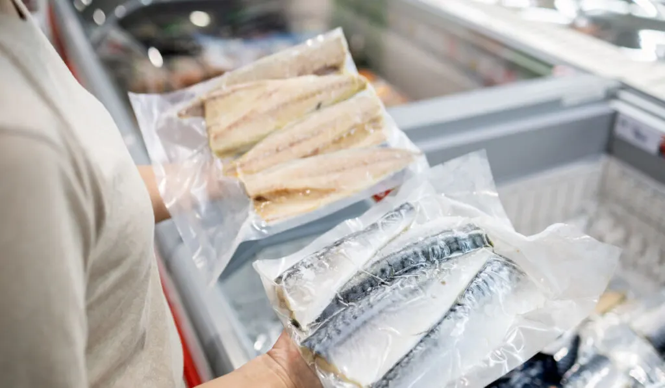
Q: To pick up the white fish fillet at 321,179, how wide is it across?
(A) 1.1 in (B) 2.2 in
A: B
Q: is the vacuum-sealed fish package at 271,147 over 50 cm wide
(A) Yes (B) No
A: B
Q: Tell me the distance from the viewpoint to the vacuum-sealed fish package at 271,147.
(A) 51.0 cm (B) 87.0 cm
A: B
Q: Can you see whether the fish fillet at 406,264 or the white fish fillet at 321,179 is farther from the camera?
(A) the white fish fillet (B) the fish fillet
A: A
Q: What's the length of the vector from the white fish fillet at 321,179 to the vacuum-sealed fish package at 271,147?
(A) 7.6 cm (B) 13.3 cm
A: A
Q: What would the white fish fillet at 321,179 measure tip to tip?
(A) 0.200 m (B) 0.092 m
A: A
